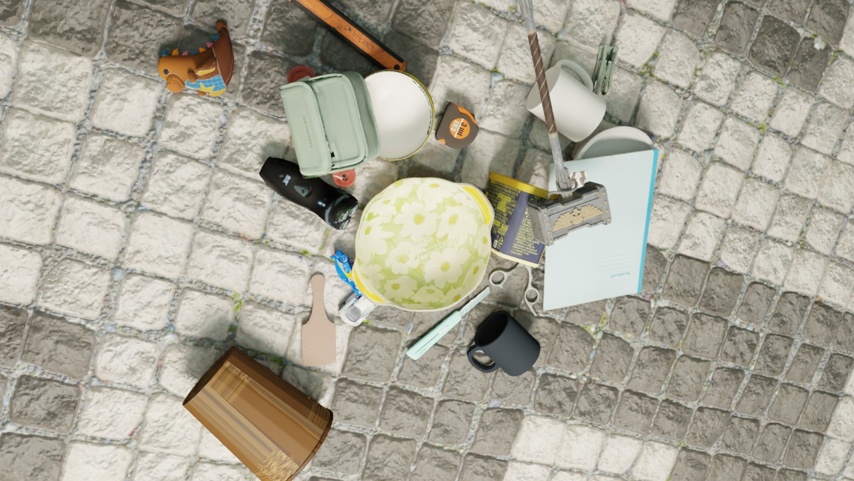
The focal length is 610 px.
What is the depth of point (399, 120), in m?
0.80
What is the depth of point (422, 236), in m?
0.84
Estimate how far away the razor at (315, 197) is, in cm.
83.2
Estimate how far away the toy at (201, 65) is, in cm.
77.8
